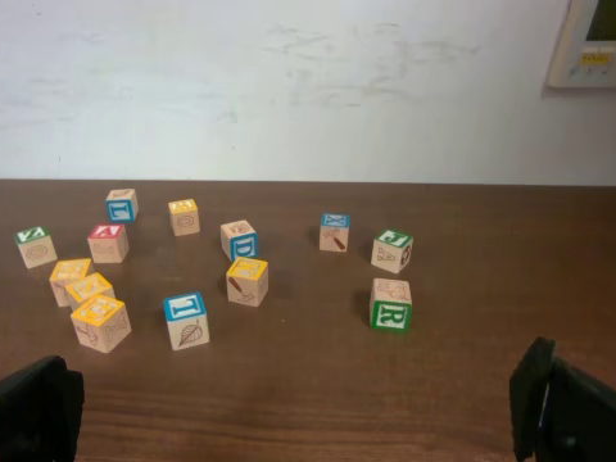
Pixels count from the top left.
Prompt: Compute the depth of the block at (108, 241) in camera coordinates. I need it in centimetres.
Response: 41.6 centimetres

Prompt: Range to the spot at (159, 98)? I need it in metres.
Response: 0.561 metres

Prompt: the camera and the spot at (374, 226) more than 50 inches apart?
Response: no

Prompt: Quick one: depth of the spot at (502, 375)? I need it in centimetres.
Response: 31.9 centimetres

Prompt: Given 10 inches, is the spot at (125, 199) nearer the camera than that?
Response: no

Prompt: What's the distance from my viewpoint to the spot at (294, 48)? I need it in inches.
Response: 21.2 inches

